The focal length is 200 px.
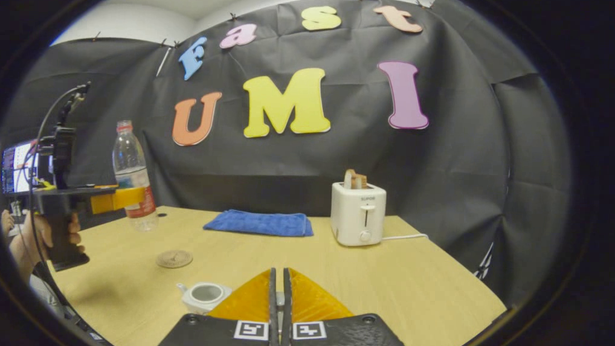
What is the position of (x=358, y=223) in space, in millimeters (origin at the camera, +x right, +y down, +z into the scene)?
(129, 138, 450)

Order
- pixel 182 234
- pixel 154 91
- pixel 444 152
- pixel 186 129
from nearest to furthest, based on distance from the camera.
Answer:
pixel 182 234 → pixel 444 152 → pixel 186 129 → pixel 154 91

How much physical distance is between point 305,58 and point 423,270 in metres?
0.91

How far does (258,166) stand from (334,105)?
39.5 centimetres

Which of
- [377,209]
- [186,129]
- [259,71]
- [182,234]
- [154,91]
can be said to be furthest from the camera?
[154,91]

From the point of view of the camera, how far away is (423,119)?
558 millimetres

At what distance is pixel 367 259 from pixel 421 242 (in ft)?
0.65

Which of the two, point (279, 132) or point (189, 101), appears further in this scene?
point (189, 101)

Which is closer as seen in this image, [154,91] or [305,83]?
[305,83]

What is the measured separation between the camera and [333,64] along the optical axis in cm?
65.6

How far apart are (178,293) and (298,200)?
554 millimetres

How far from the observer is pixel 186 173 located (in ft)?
2.62

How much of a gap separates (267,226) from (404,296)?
0.46m

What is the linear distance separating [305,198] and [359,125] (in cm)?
35.8

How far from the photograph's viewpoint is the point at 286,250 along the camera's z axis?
44.7 cm

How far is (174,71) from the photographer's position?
892 mm

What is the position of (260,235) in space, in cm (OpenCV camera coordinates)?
(-13.9, 21.6, 53.9)

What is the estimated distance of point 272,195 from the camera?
734 millimetres

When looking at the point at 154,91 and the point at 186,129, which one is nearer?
the point at 186,129

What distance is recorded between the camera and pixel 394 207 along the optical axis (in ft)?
2.20

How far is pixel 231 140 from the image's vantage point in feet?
2.52

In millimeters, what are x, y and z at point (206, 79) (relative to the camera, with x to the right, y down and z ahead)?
(-527, -599, 826)

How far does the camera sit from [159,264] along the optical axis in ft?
0.93
